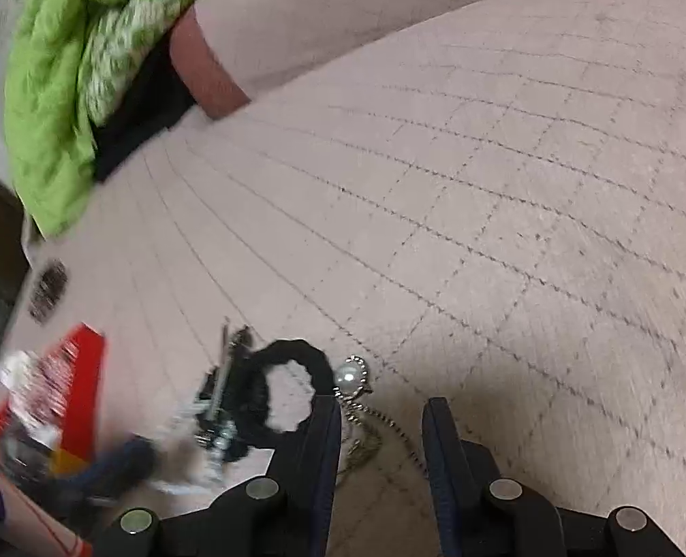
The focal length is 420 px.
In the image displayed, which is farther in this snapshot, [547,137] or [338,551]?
[547,137]

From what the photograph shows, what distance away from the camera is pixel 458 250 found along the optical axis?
19.4 cm

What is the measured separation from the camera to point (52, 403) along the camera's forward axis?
28.0 centimetres

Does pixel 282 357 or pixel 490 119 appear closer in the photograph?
pixel 282 357

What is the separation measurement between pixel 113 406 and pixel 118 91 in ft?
1.727

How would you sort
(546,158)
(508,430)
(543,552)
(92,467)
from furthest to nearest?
1. (546,158)
2. (92,467)
3. (508,430)
4. (543,552)

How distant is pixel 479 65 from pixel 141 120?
0.574 metres

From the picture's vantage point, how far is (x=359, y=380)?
0.183m

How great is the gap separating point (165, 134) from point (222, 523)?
0.678m

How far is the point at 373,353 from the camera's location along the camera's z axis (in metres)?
0.187

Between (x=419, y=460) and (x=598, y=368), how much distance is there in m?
0.075

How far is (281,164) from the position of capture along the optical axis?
13.40 inches

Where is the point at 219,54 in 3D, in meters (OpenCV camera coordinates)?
(-0.173, -0.305, 0.495)

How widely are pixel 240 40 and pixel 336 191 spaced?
35.3 cm

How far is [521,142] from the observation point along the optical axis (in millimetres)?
211

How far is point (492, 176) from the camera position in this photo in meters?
0.209

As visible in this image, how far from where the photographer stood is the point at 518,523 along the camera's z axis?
0.202 feet

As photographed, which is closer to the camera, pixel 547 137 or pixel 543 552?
pixel 543 552

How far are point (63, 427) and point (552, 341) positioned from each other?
0.320 meters

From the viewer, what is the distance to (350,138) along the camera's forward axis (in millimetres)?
306

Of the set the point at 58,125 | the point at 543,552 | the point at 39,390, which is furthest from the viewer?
the point at 58,125

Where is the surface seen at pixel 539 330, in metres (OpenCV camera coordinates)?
(0.076, 0.020, 0.150)

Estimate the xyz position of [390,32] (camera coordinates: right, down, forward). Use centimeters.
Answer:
(5.1, -30.0, 44.4)
